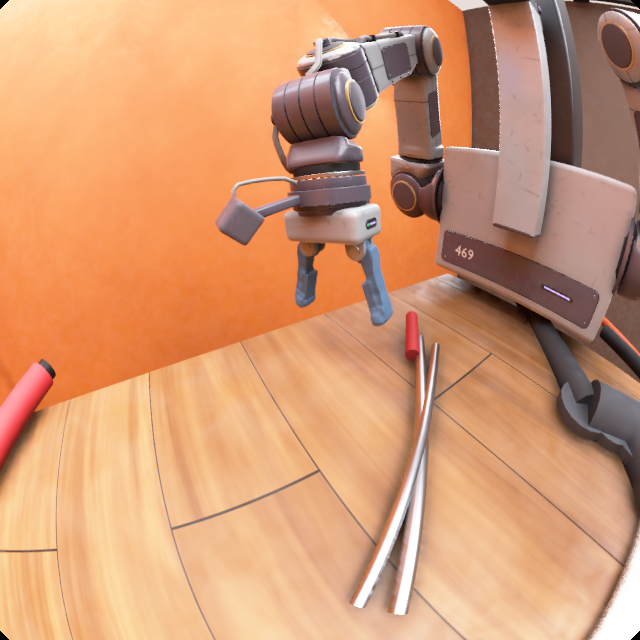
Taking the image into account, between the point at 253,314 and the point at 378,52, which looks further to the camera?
the point at 253,314

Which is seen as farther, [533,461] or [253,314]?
[253,314]

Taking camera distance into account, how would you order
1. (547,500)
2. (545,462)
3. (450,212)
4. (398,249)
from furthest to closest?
(398,249) → (450,212) → (545,462) → (547,500)

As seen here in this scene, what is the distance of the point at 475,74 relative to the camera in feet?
3.732

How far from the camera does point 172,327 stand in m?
1.068

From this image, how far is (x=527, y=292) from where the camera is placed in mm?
294

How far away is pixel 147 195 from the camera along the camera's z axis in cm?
78.0

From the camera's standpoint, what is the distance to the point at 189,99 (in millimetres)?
675

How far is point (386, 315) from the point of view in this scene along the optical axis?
0.226 metres

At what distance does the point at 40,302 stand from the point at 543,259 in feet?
4.887

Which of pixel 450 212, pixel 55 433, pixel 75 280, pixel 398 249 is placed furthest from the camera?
pixel 398 249

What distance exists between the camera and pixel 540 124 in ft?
0.540

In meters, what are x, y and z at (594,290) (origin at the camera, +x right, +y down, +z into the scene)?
(0.333, -0.036, 0.203)

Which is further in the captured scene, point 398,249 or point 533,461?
point 398,249

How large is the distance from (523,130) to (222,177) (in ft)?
3.282

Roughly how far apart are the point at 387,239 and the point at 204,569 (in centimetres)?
158.5

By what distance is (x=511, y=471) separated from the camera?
0.498 feet

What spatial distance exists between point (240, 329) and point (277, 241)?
0.453m

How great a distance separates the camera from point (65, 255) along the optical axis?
26.75 inches

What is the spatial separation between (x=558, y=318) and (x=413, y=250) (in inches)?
58.48

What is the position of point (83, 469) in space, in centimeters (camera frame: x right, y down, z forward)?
(-21.5, 13.6, 14.9)

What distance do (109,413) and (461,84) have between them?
235.3 cm

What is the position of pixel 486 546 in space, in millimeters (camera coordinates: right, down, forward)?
(110, 150, 108)
